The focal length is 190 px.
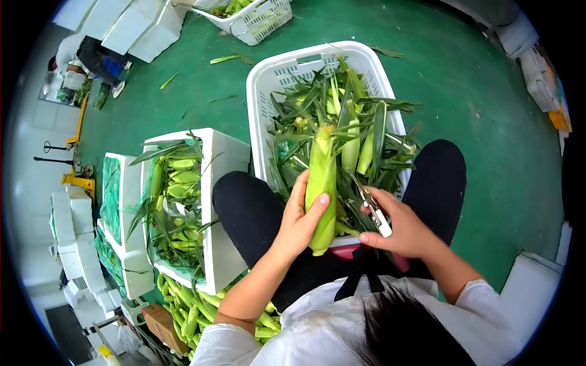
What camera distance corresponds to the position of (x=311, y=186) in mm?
277

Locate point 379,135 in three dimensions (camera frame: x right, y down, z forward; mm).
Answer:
(217, -109, 410)

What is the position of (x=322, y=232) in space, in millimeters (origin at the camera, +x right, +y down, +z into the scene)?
(53, 86, 297)

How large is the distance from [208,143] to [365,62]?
0.58 m

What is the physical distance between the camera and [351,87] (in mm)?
533

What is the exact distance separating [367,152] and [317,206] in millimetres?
248

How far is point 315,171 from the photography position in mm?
266

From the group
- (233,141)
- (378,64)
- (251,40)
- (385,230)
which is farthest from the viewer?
(251,40)

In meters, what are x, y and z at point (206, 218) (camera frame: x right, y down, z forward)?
(-0.270, 0.125, 0.553)

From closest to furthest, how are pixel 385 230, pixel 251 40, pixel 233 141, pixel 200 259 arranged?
1. pixel 385 230
2. pixel 200 259
3. pixel 233 141
4. pixel 251 40

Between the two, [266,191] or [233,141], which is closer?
[266,191]

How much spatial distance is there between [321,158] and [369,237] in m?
0.14

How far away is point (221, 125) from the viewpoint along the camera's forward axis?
0.90 metres

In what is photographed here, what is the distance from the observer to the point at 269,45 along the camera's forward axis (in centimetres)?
84.0

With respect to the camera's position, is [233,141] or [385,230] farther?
[233,141]

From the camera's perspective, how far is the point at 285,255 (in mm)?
273

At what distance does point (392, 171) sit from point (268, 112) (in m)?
0.45

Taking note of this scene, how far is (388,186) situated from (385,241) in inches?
10.78

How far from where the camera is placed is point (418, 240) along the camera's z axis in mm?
219

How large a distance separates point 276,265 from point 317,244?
82mm

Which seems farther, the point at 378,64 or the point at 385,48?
the point at 385,48

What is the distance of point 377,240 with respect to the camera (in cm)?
23.9

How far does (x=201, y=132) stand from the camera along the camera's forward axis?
565mm
